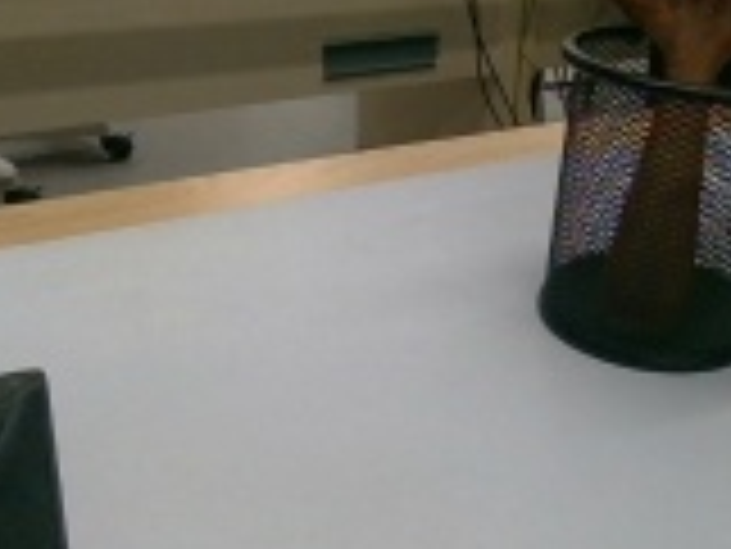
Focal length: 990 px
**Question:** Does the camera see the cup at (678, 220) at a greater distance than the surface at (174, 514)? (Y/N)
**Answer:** Y.

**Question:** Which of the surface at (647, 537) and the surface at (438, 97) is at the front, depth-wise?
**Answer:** The surface at (647, 537).

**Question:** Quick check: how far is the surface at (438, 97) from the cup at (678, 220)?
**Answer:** 1.485 m.

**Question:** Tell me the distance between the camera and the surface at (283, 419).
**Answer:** 0.302 m.

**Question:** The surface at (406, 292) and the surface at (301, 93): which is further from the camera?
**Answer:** The surface at (301, 93).

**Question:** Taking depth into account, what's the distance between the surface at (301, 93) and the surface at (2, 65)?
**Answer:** 0.447 m.

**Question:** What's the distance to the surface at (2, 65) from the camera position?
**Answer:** 1.370 m.

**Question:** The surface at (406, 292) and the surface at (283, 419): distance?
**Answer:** 0.096 m.

